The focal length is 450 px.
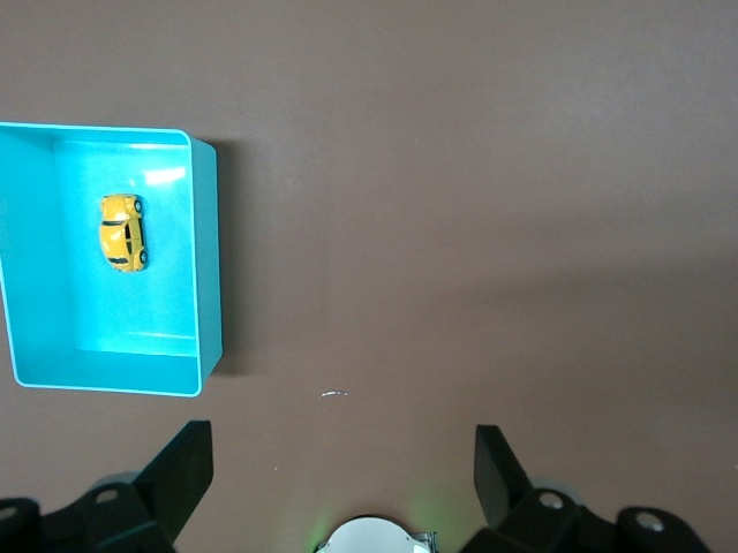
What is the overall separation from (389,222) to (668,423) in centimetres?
51.2

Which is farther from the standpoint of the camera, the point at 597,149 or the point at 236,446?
the point at 236,446

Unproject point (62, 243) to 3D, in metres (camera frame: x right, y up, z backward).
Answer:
(-0.433, 0.053, -0.619)

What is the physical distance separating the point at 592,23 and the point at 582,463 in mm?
611

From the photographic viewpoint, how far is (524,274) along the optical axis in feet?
2.002

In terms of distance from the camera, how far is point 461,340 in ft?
2.084

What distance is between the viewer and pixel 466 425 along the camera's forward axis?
66.8cm

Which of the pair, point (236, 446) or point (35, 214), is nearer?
point (35, 214)

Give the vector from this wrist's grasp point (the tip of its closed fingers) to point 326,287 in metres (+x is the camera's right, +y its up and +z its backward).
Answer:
(-0.053, 0.054, -0.458)

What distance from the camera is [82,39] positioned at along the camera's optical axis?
0.555 meters

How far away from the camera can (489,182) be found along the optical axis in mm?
583

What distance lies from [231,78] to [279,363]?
38.9 centimetres

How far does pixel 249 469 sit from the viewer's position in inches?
27.41

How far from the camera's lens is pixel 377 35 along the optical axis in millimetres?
544

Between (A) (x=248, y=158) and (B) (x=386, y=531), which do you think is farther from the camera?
(B) (x=386, y=531)

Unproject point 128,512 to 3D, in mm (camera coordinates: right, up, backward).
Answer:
(-56, -53, -101)

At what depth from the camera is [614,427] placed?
2.173 ft

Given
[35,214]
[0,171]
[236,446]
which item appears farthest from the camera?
[236,446]

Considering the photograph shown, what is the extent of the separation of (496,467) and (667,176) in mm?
600

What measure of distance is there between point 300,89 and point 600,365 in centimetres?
56.0

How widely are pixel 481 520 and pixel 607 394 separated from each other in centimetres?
28.0

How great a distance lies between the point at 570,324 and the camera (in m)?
0.626

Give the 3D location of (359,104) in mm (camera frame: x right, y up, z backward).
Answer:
(-17, 224, -564)

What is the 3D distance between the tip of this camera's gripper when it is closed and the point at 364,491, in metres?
0.599

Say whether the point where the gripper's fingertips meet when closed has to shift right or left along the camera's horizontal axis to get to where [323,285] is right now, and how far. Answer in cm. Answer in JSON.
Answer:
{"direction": "left", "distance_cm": 5.8}

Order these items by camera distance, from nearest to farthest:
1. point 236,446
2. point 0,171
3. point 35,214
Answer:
point 0,171, point 35,214, point 236,446

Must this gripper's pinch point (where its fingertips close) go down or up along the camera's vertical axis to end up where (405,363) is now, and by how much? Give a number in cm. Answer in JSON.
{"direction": "down", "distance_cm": 5.6}
